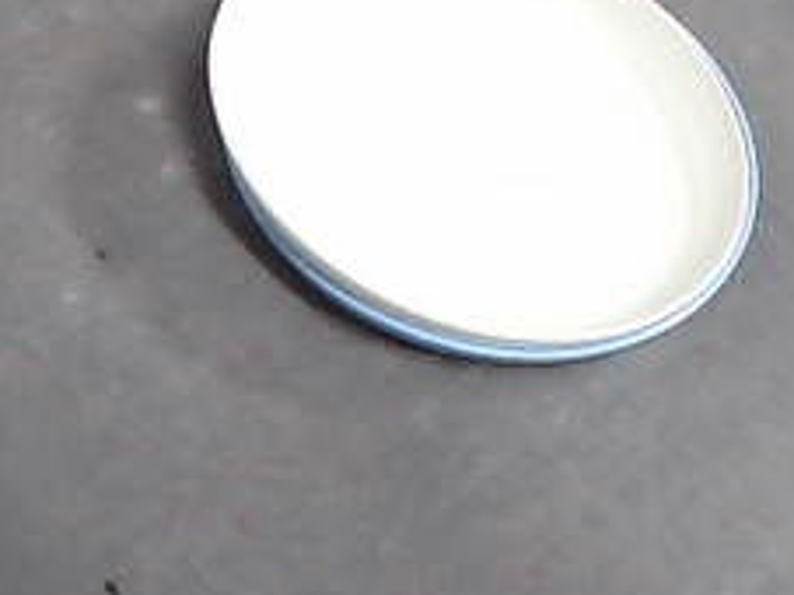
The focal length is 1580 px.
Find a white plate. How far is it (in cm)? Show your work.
Pixel: (477, 127)
Edges: (205, 56), (754, 221)
Size in the image = √((754 − 205)² + (221 − 56)²) = 573 px
Actual size ≈ 20.2 cm
Distance = focal length × actual size / size in the image = 1580 × 20.2 / 573 = 55.7 cm
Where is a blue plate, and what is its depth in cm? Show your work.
Pixel: (729, 260)
Edges: (216, 8), (736, 268)
Size in the image = √((736 − 216)² + (268 − 8)²) = 581 px
Actual size ≈ 20.3 cm
Distance = focal length × actual size / size in the image = 1580 × 20.3 / 581 = 55.2 cm
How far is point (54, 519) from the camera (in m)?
0.48
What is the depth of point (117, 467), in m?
0.49
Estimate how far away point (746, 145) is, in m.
0.59
